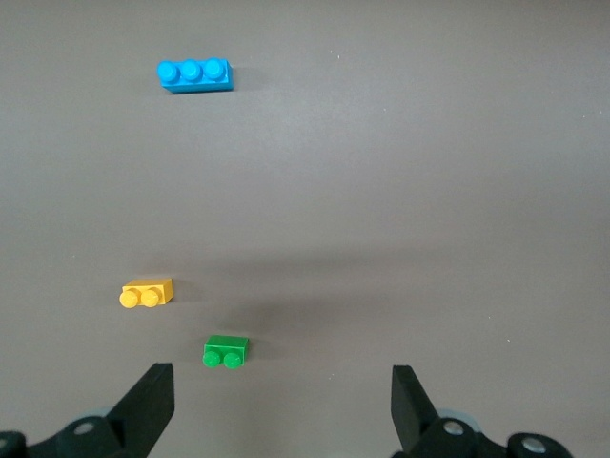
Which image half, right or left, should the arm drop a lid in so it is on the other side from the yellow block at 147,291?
right

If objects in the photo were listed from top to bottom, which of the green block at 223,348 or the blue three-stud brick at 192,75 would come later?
the green block

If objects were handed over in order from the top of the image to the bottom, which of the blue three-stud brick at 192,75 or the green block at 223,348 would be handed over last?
the green block

